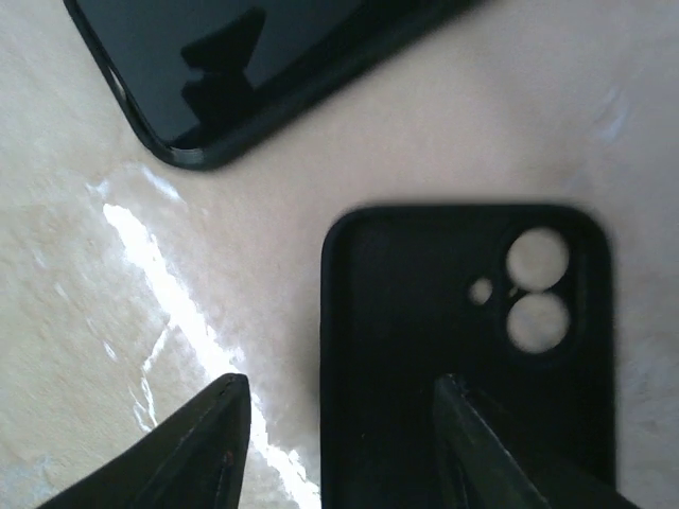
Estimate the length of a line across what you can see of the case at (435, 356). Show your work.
Physical size ≈ 8.1 cm
Edges: (321, 358), (614, 354)
Size in pixels = √((614 - 321)² + (358 - 354)²) = 293 px
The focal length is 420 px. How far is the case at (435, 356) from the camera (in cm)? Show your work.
Depth = focal length · physical size / size in pixels = 420 · 8.1 / 293 = 11.6 cm
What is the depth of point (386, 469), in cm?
11.8
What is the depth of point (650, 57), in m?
0.116
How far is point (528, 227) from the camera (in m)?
0.117
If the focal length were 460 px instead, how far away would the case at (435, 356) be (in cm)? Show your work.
Depth = focal length · physical size / size in pixels = 460 · 8.1 / 293 = 12.7 cm
